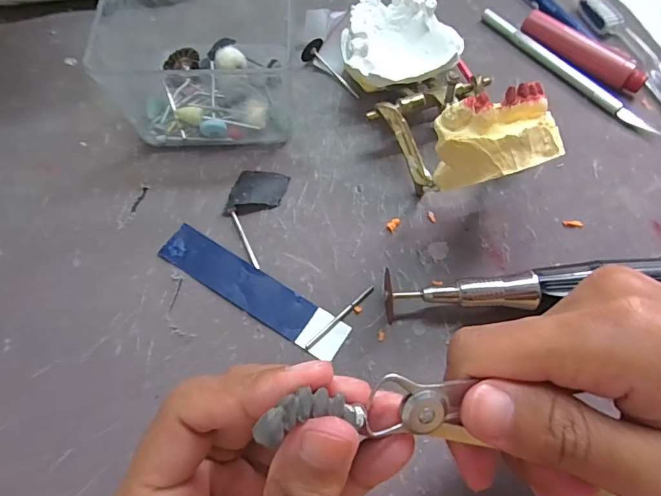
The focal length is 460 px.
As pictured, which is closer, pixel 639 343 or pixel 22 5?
pixel 639 343

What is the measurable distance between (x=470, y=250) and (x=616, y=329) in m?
0.12

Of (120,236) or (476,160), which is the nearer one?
(476,160)

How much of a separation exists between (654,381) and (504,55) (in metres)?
0.26

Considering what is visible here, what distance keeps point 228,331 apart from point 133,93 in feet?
0.47

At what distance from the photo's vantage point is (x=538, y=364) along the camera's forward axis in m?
0.12

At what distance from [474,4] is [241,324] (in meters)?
0.28

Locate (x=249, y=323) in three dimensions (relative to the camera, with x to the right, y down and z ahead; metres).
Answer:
(-0.038, 0.036, 0.223)

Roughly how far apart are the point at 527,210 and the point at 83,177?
9.73 inches

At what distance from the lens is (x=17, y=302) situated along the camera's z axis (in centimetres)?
23.1

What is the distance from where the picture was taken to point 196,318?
0.737ft

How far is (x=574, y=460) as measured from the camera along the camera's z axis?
0.389 ft

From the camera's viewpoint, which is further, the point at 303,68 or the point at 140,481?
the point at 303,68

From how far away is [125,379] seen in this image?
213mm

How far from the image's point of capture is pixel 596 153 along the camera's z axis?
0.27 metres

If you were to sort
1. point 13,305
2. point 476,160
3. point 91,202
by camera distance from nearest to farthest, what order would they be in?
point 476,160 → point 13,305 → point 91,202

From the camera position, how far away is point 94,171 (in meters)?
0.26

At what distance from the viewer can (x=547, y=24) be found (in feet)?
0.97

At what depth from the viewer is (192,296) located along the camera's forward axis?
9.02 inches

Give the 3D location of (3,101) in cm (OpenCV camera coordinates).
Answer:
(-19.5, -8.8, 28.3)

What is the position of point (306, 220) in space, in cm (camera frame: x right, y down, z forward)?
(-1.3, -1.5, 24.8)

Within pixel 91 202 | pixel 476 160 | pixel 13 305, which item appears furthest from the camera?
pixel 91 202
